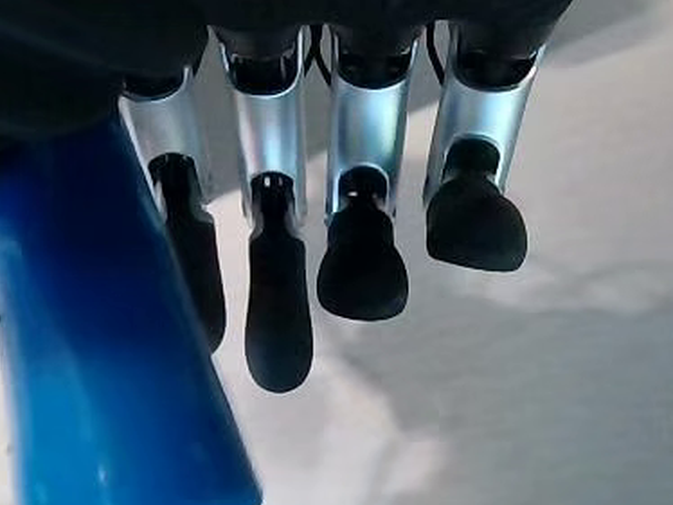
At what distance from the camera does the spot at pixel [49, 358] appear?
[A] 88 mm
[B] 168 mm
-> A
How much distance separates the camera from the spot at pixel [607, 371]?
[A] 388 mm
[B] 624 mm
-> A
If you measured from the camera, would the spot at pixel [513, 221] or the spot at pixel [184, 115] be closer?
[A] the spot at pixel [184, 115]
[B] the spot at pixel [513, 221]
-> B
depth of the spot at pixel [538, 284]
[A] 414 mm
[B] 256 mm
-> A
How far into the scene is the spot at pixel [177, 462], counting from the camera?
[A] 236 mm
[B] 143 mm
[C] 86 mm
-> C
